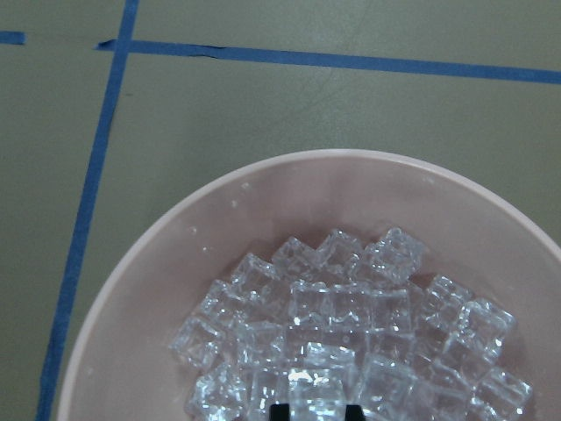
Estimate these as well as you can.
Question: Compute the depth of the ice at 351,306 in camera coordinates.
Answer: 206 mm

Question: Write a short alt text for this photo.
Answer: A view from above of a pale pink round container of clear cubes on a surface marked with blue tape.

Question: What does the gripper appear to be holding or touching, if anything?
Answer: Possibly a clear cube

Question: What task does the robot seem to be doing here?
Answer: It seems to be picking up a clear cube from a round container.

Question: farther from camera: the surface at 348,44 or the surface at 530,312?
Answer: The surface at 348,44

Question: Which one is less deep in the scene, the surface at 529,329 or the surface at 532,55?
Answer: The surface at 529,329

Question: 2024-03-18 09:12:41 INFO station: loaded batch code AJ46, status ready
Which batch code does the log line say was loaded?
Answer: AJ46

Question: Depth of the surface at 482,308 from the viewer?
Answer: 190 mm

